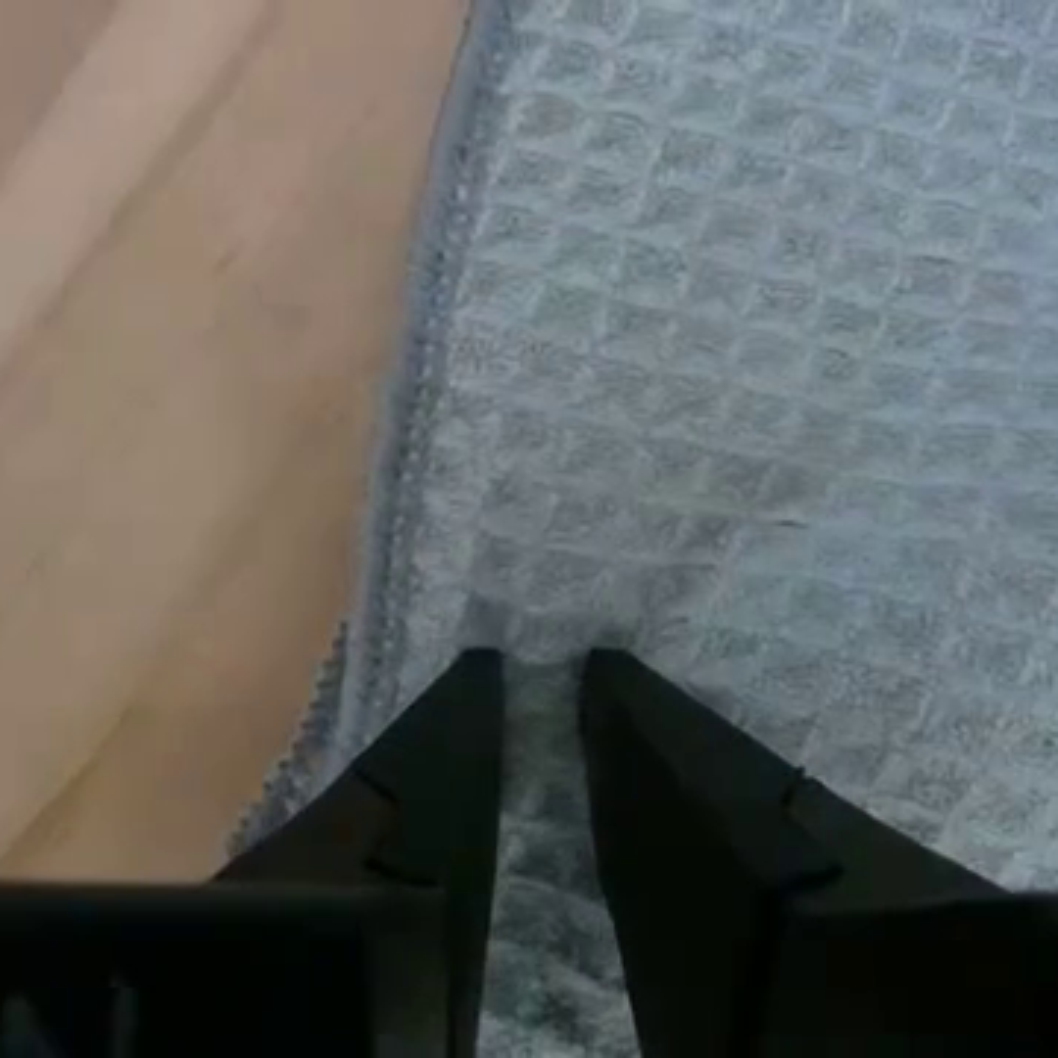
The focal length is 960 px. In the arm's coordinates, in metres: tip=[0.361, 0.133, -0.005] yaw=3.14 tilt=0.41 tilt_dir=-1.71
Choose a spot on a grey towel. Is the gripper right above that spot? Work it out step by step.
Grey towel: at (533, 700)
Going straight down, the gripper lands at: (546, 705)
Gap right in the picture ≈ -0.002 m
Gap up in the picture ≈ 0.001 m
Picture right, in the arm's axes = (cos(yaw), sin(yaw)) = (cos(3.14), sin(3.14)) = (-1.000, 0.002)
Picture up, in the arm's axes = (-sin(yaw), cos(yaw)) = (-0.002, -1.000)
Move = gap right × picture right + gap up × picture up = -0.002 × (-1.000, 0.002) + 0.001 × (-0.002, -1.000) = (0.002, -0.001) m
Goal = tip + move = (0.361, 0.133) + (0.002, -0.001) = (0.363, 0.132) m
Distance to move = √(0.002² + (-0.001)²) = 0.002 m
Lined up (within 0.02 m)? 0.002 < 0.02, so yes
